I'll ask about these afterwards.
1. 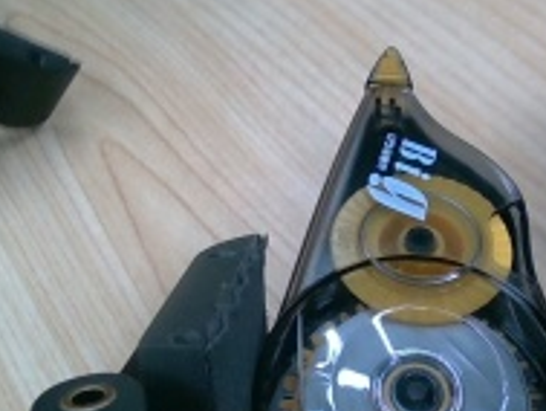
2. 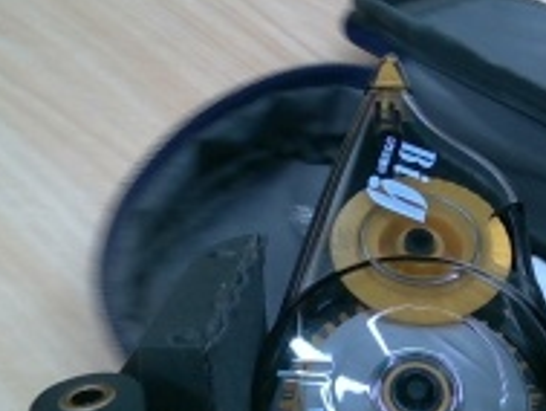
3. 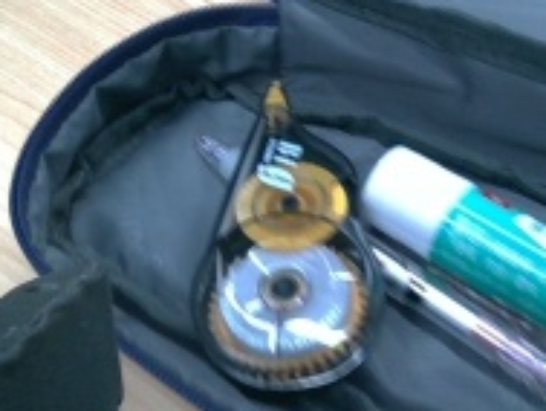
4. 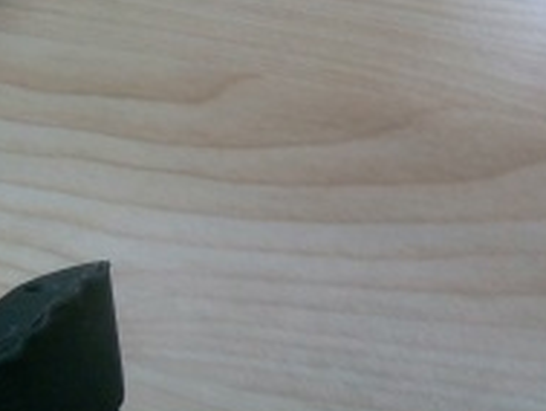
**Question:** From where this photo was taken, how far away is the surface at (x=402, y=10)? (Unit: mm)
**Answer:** 188 mm

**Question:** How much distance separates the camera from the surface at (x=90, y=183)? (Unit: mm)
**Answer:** 171 mm

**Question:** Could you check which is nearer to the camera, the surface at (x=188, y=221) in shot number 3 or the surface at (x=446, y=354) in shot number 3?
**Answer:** the surface at (x=446, y=354) in shot number 3

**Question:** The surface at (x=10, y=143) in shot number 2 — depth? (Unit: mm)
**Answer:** 242 mm

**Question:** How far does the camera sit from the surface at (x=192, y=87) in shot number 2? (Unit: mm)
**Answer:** 251 mm

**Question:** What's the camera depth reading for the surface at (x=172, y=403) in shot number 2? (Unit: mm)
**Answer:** 72 mm

